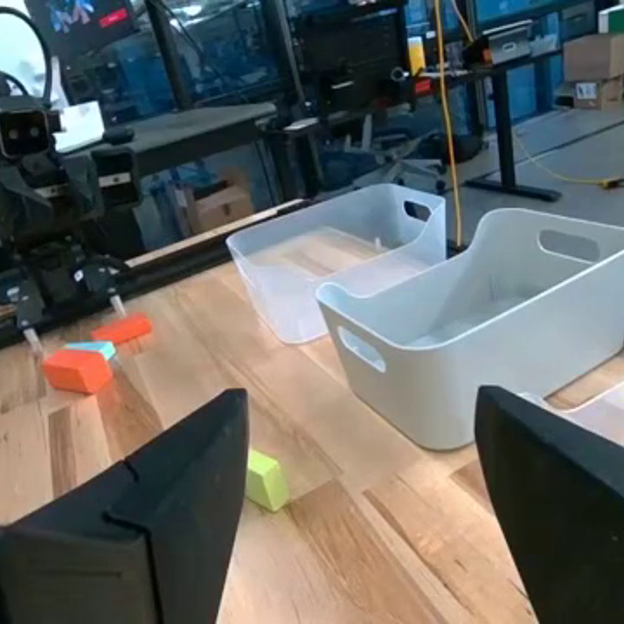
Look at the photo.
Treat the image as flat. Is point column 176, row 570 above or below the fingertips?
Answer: below
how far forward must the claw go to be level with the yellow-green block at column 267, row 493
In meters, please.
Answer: 0.18
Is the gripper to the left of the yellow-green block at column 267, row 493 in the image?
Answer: no
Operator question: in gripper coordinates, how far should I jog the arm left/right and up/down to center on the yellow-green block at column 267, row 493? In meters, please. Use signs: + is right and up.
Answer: -0.04, -0.16
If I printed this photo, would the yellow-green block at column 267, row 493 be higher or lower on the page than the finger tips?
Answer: lower
